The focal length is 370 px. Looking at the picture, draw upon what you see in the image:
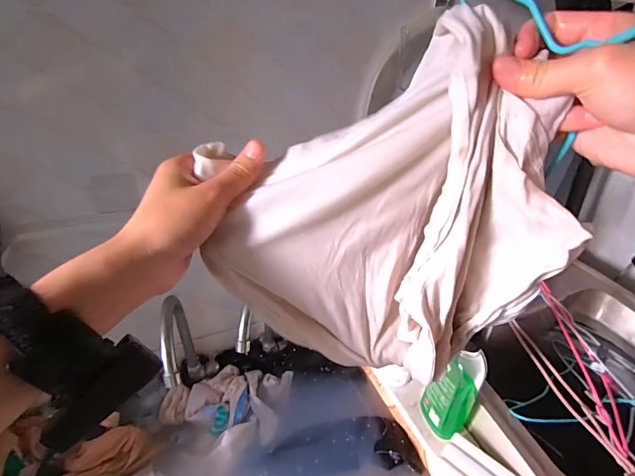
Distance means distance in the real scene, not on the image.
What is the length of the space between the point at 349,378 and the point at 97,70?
0.710m

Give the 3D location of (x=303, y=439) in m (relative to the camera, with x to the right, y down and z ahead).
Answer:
(-0.026, 0.363, 0.679)

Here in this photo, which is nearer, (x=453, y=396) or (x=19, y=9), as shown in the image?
(x=19, y=9)

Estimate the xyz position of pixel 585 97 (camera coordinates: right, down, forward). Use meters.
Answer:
(0.141, -0.074, 0.195)

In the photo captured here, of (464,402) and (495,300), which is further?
(464,402)

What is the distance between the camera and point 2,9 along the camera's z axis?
41.6 cm

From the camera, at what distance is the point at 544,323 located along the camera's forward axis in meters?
0.895

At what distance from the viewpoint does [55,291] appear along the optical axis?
19.4 cm

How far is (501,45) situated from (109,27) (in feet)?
1.520

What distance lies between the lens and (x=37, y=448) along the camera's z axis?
0.598m

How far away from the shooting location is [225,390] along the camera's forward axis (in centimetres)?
70.9

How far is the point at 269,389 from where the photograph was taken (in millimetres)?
740

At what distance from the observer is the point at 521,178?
0.743 ft

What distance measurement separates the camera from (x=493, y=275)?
0.269 m

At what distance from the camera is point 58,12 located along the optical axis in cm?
43.7

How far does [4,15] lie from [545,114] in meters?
0.555

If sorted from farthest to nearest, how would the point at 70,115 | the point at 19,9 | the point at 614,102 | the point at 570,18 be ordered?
the point at 70,115, the point at 19,9, the point at 570,18, the point at 614,102

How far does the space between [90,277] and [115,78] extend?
0.394 m

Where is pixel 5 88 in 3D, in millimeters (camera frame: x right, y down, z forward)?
(-372, -179, 449)

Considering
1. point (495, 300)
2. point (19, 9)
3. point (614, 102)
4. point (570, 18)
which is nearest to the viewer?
point (614, 102)

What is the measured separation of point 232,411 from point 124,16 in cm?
63.9

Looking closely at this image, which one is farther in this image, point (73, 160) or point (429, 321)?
point (73, 160)

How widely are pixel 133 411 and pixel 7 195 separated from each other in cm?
43.6
